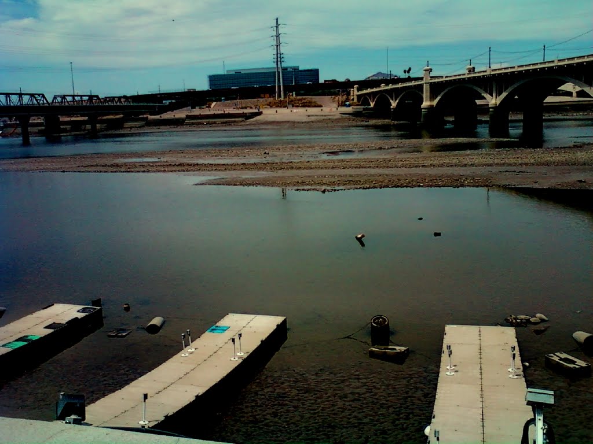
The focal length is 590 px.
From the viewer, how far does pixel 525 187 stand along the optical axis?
4538 centimetres

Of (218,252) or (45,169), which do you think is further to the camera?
(45,169)

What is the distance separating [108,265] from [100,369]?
39.2 feet

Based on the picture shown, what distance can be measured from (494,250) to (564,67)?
5754 cm

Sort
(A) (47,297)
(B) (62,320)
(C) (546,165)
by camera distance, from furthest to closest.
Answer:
(C) (546,165) > (A) (47,297) > (B) (62,320)

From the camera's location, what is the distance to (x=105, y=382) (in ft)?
56.1

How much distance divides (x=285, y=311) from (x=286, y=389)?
19.9 feet

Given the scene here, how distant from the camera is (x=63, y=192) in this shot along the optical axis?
5559cm

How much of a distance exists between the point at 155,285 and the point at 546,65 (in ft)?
233

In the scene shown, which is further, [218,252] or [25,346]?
[218,252]

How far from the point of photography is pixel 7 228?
40031mm

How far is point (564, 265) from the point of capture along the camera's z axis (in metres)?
25.9

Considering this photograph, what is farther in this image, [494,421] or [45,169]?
[45,169]

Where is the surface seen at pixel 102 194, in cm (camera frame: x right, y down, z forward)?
(-1739, -246, 5306)

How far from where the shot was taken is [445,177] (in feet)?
168

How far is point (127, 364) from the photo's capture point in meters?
18.3

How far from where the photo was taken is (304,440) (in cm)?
1388

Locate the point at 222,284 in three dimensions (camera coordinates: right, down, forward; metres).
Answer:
(-3.17, 2.70, 25.45)

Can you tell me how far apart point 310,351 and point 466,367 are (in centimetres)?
493

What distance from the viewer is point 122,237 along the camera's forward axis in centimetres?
3531

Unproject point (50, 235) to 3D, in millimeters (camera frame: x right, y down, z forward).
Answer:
(-15250, 842, 36688)

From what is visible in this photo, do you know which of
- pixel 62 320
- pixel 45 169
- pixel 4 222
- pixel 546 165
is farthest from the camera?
pixel 45 169

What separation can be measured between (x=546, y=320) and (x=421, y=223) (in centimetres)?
1502
